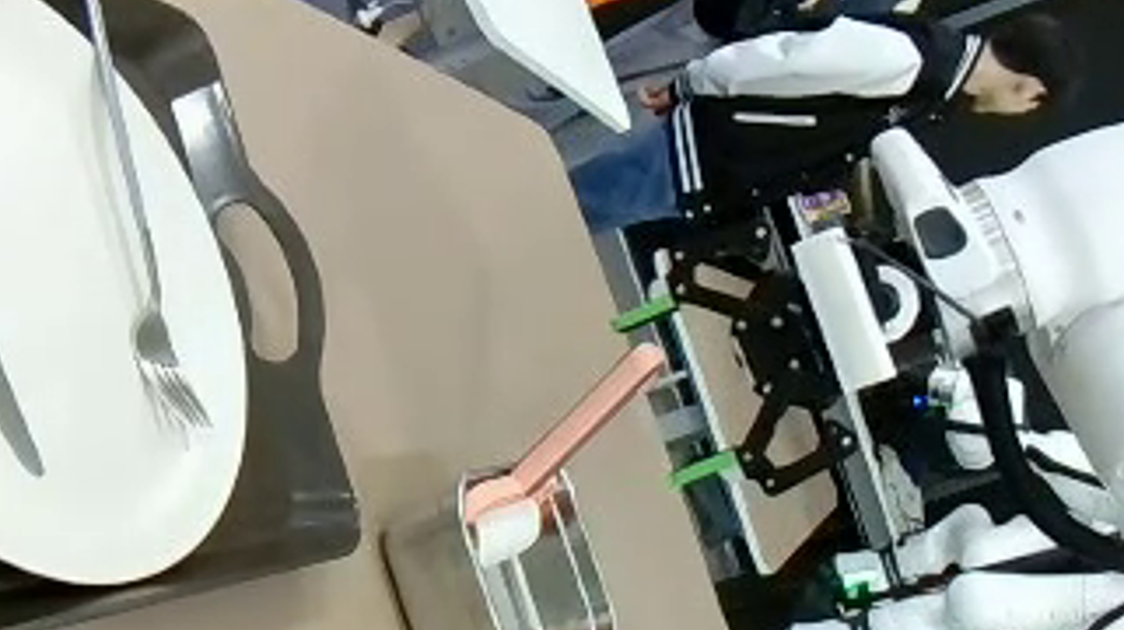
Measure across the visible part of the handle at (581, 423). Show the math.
True size: about 10.8 cm
Opposite edges: (519, 486), (658, 348)
Size in the image = sqrt((658 - 519)^2 + (486 - 348)^2) = 196 px
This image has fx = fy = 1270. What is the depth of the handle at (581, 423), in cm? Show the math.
Depth = focal length * true size / size in the image = 1270 * 10.8 / 196 = 70.0 cm
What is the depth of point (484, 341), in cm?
91.4
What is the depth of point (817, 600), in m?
2.376
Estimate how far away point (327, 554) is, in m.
0.567
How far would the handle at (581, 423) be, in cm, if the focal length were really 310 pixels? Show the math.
Depth = focal length * true size / size in the image = 310 * 10.8 / 196 = 17.1 cm
